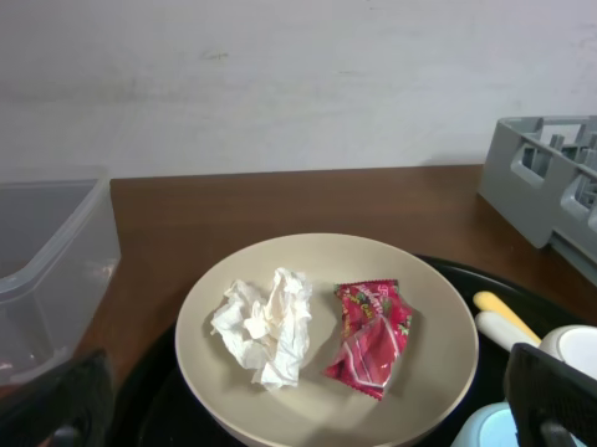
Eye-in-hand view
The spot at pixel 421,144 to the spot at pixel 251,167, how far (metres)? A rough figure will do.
0.27 m
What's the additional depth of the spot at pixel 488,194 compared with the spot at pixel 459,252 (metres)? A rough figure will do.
0.10 m
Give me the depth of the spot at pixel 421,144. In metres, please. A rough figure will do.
0.63 m
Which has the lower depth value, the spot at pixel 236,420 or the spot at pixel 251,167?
the spot at pixel 236,420
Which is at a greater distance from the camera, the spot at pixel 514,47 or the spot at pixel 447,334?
the spot at pixel 514,47
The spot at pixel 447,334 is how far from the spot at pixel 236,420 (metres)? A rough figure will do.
0.16 m
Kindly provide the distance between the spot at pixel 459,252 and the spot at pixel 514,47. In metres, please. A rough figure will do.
0.35 m
